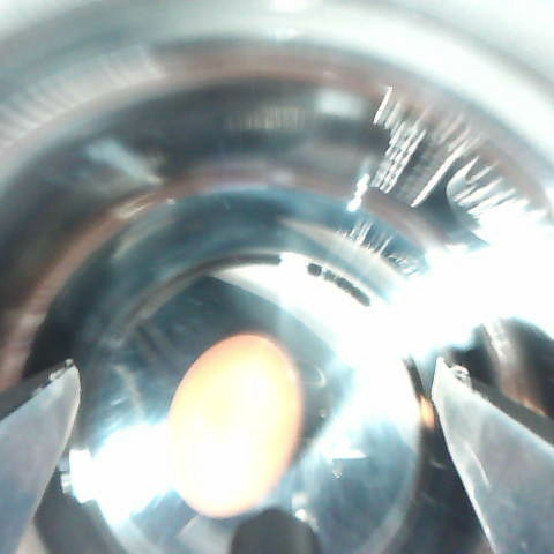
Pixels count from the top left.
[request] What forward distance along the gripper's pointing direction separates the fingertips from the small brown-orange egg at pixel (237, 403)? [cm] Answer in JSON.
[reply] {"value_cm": 4.5}
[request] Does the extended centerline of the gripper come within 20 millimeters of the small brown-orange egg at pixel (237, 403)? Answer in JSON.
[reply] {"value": false}
